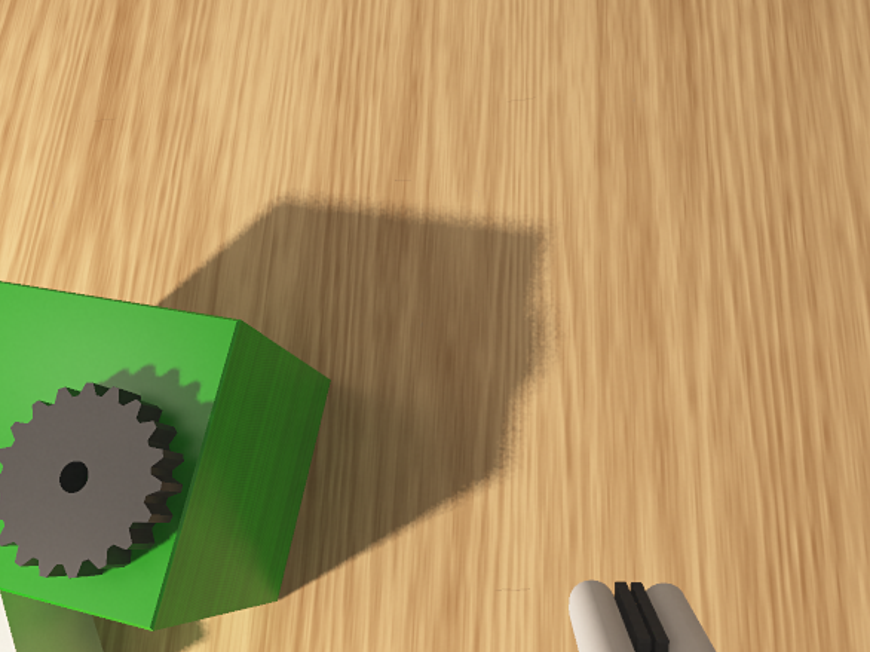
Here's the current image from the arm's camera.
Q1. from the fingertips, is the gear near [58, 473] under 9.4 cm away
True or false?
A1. false

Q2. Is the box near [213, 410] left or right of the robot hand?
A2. left

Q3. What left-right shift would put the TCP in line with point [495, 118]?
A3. left: 1.8 cm

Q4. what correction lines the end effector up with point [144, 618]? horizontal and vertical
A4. left: 11.9 cm, down: 3.5 cm

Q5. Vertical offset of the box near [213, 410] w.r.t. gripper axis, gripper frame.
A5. up: 1.7 cm

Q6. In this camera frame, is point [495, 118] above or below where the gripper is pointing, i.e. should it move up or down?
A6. up

